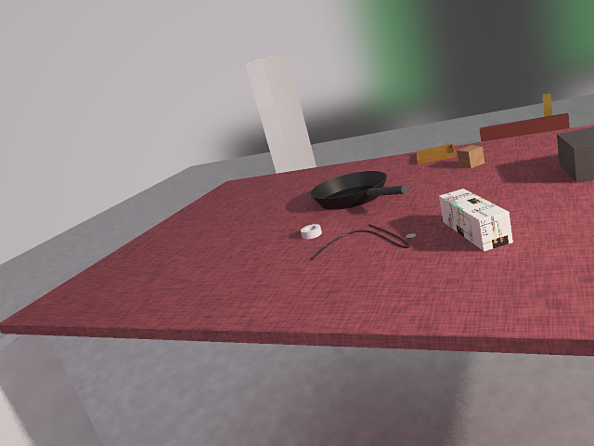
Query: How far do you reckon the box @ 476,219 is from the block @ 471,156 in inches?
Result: 22.5 in.
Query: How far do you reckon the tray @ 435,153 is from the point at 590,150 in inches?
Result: 24.8 in.
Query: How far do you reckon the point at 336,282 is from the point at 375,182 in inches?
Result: 24.4 in.
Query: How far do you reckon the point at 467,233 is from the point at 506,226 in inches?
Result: 3.4 in.
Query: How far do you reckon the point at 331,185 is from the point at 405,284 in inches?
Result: 28.4 in.
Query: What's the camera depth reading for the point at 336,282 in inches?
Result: 39.1 in.
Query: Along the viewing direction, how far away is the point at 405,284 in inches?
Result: 35.9 in.
